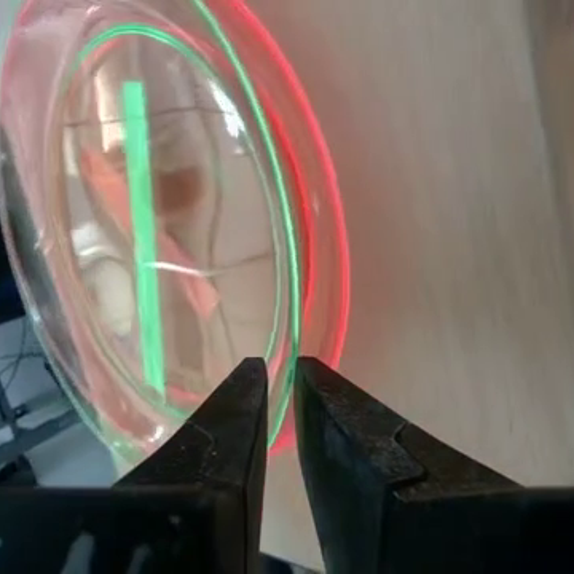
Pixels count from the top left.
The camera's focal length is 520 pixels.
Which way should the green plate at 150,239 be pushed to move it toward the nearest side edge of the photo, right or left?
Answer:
left
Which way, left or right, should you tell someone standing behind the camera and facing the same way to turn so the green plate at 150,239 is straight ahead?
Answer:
left
